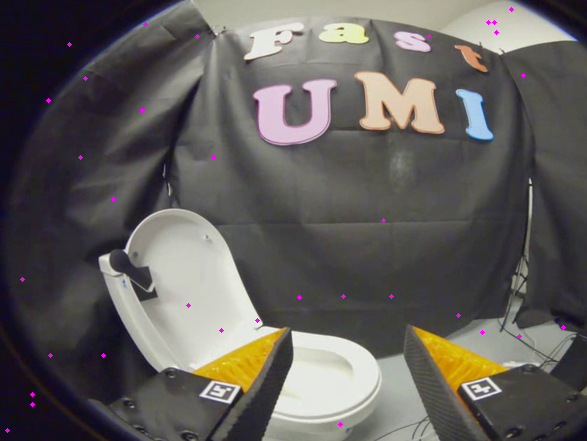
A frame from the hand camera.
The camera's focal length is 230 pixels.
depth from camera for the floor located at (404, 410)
437 mm
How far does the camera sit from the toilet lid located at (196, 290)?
552 mm
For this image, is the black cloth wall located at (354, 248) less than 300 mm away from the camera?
no
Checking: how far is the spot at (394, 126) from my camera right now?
714 mm
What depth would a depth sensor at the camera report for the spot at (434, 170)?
713 mm
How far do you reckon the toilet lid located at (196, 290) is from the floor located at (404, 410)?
784 mm
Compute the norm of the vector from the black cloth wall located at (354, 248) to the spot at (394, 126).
530 mm
